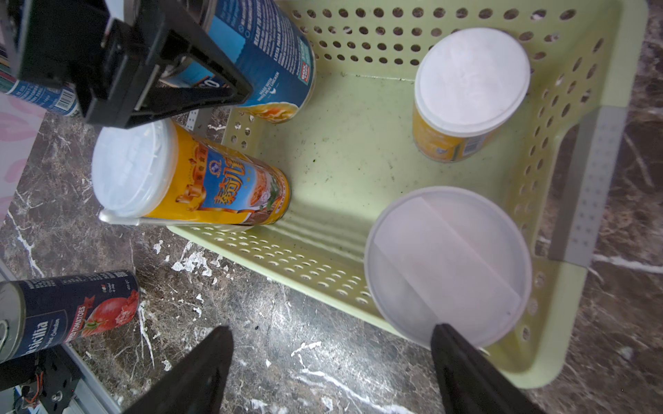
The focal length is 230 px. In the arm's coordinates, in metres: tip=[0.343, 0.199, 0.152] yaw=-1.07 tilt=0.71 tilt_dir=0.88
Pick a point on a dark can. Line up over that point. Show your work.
Dark can: pixel (56, 309)
Going straight down, the gripper lands at: (356, 309)
Offset right in the image ≈ -0.326 m
Offset up in the image ≈ -0.025 m
Image right, in the arm's axes = (cos(yaw), sin(yaw)) = (cos(-1.07), sin(-1.07)) = (0.480, -0.877)
Image up, in the arm's axes = (-sin(yaw), cos(yaw)) = (0.877, 0.480)
Move = offset right * image right + offset up * image up = -0.326 * (0.480, -0.877) + (-0.025) * (0.877, 0.480) = (-0.178, 0.274) m
Goal = tip + move = (0.343, 0.199) + (-0.178, 0.274) = (0.165, 0.473) m
Length of the move = sqrt((-0.178)^2 + 0.274^2) = 0.327 m
Lined up before the move (within 0.02 m)? 0.327 >= 0.02, so no
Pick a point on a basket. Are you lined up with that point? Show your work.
Basket: pixel (344, 151)
Going straight down, the gripper lands at: (356, 309)
Offset right in the image ≈ -0.026 m
Offset up in the image ≈ 0.133 m
Image right, in the arm's axes = (cos(yaw), sin(yaw)) = (cos(-1.07), sin(-1.07)) = (0.480, -0.877)
Image up, in the arm's axes = (-sin(yaw), cos(yaw)) = (0.877, 0.480)
Move = offset right * image right + offset up * image up = -0.026 * (0.480, -0.877) + 0.133 * (0.877, 0.480) = (0.104, 0.087) m
Goal = tip + move = (0.343, 0.199) + (0.104, 0.087) = (0.447, 0.286) m
Length of the move = sqrt(0.104^2 + 0.087^2) = 0.136 m
Lined up (within 0.02 m)? 0.136 >= 0.02, so no
